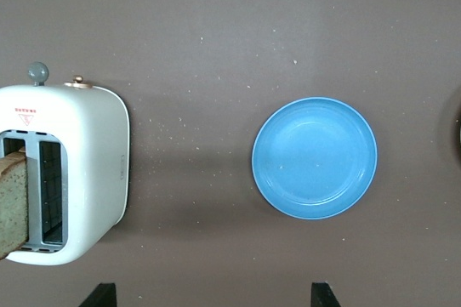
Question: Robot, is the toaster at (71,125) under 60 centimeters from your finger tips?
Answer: yes

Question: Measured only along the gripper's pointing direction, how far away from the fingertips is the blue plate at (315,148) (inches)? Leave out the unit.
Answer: 14.9

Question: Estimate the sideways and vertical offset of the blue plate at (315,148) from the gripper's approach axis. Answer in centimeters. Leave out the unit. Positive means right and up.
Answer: [13.8, 5.7]

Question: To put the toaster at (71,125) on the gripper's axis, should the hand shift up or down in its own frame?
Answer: up

